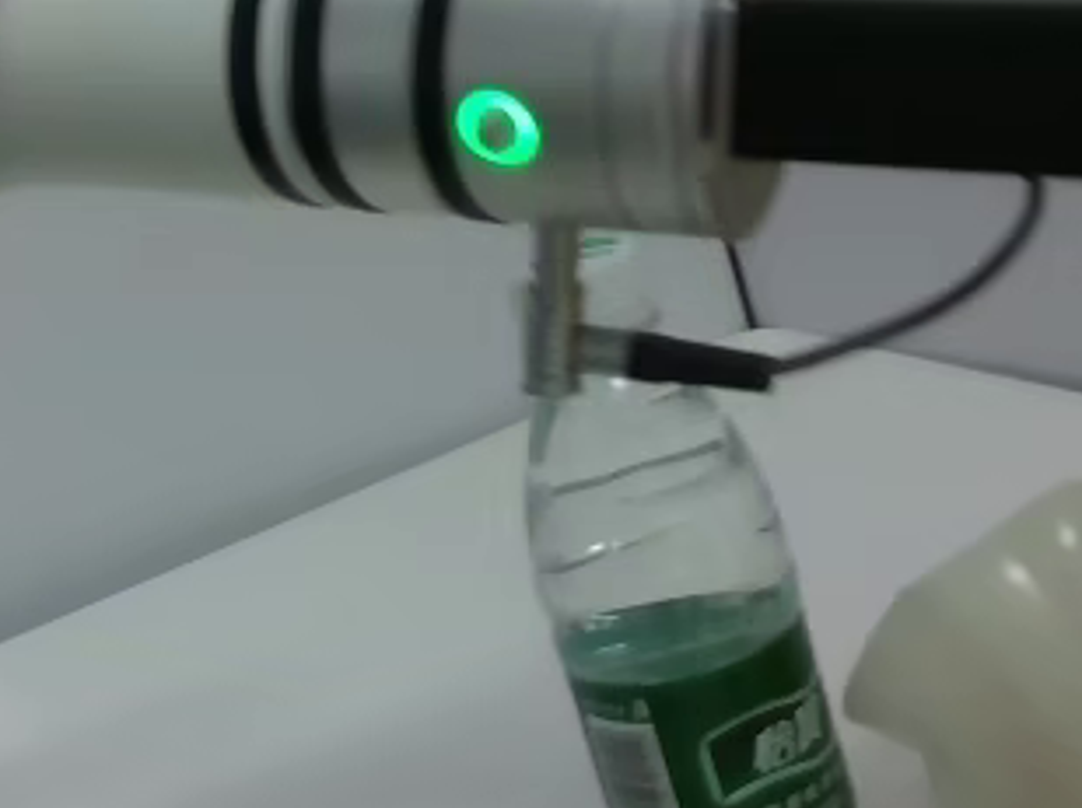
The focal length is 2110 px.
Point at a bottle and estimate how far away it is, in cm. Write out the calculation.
Location: (660, 543)
Edges: (579, 707), (807, 639)
Span in pixels = sqrt((807 - 579)^2 + (707 - 639)^2) = 238 px
True span: about 5.6 cm
Depth = focal length * true span / span in pixels = 2110 * 5.6 / 238 = 49.6 cm
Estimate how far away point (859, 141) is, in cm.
36.3
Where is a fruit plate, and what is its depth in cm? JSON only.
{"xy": [1024, 662], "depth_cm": 55.3}
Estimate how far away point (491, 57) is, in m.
0.380
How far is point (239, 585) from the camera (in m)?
0.890
